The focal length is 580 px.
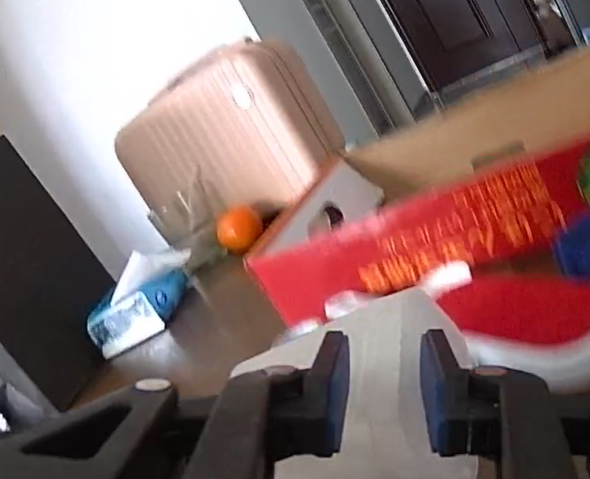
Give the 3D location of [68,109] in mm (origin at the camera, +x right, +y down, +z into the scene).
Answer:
(-1515, -826, 3595)

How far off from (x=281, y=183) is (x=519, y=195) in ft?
1.60

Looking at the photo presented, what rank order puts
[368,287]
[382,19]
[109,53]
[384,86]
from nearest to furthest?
[368,287] < [109,53] < [384,86] < [382,19]

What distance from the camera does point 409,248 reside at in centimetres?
38.5

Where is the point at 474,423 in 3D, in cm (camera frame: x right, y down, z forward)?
(2.9, 3.1, 9.1)

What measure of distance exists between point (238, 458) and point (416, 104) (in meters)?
4.84

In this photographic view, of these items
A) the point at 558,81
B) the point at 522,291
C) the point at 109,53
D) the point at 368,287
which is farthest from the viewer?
the point at 109,53

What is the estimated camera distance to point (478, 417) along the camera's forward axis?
0.09 meters

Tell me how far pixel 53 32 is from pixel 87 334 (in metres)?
3.28

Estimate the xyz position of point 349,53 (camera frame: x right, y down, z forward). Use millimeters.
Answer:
(361, -1301, 3950)

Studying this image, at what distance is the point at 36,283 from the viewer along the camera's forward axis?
0.67m

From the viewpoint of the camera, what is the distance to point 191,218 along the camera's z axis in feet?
2.70

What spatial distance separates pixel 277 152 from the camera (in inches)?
30.44

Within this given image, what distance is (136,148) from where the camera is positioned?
84.5 cm

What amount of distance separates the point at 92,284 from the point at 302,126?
35.7 cm

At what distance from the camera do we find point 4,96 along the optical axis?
3765 millimetres

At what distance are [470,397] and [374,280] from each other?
1.034ft

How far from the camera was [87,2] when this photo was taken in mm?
3162

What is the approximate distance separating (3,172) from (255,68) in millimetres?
366

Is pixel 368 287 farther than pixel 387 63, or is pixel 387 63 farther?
pixel 387 63

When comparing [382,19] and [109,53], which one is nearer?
[109,53]

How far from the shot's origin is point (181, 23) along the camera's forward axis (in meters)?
3.00
